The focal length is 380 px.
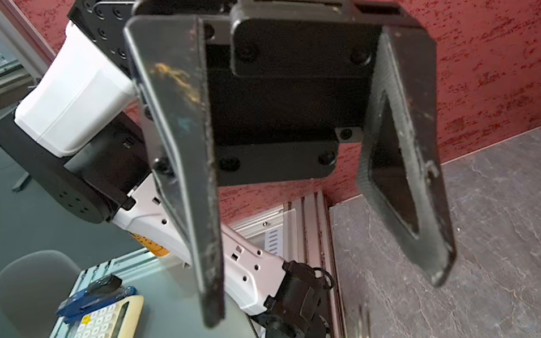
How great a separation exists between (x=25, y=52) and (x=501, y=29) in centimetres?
76.0

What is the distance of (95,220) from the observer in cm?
44.1

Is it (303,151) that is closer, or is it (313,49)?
(313,49)

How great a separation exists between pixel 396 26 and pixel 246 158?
0.074 metres

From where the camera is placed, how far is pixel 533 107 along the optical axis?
683 mm

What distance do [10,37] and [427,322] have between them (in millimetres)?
710

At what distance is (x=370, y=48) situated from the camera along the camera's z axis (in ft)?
0.450

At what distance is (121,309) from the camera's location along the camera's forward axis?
31.55 inches

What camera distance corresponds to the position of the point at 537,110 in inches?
27.05

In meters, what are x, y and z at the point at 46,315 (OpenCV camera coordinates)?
(-0.545, 0.345, 1.136)

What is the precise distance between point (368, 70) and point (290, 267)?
0.413 metres

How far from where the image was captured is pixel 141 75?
120 millimetres

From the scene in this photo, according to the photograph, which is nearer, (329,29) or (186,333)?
(329,29)

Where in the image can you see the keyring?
(363, 336)

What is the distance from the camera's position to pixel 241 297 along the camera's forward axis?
48.3 cm

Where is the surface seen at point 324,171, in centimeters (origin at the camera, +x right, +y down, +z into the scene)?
(2.4, 0.1, 16.1)

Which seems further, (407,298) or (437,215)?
(407,298)

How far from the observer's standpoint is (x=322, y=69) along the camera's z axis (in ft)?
0.437
